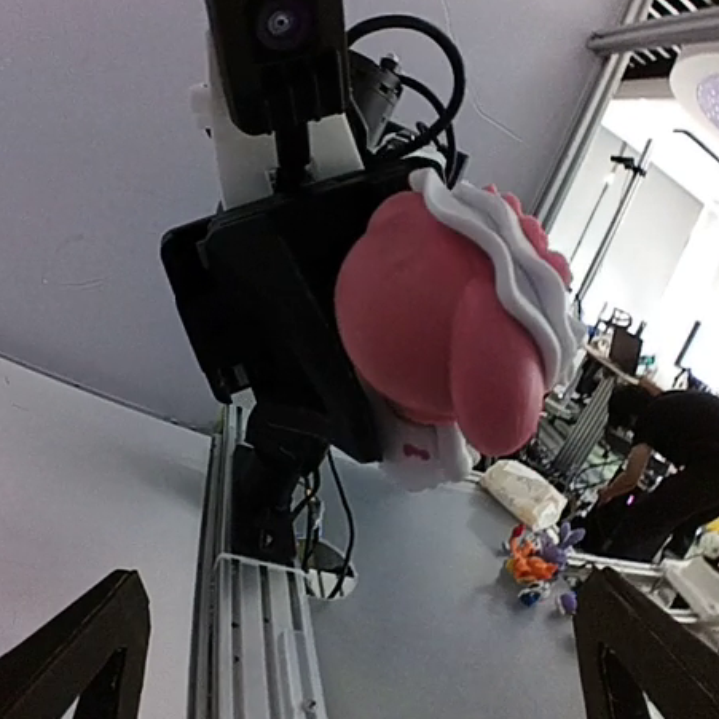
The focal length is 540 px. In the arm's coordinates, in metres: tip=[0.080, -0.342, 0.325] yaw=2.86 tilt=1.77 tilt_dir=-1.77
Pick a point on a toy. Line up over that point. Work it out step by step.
Toy: at (451, 321)
Going straight down, the gripper lands at: (363, 608)
Error right in the picture ≈ -0.009 m (as if seen from straight overhead; perspective puts the point's pixel right of the landing spot)
Error up in the picture ≈ 0.003 m
Picture right, in the arm's axes = (cos(yaw), sin(yaw)) = (cos(2.86), sin(2.86)) = (-0.961, 0.278)
Picture up, in the arm's axes = (-sin(yaw), cos(yaw)) = (-0.278, -0.961)
Move = error right × picture right + error up × picture up = -0.009 × (-0.961, 0.278) + 0.003 × (-0.278, -0.961) = (0.008, -0.005) m
Target = tip + move = (0.080, -0.342) + (0.008, -0.005) = (0.088, -0.347) m
Distance to move = √(0.008² + (-0.005)²) = 0.009 m
Lined up before moving (within 0.02 m)? 0.009 < 0.02, so yes
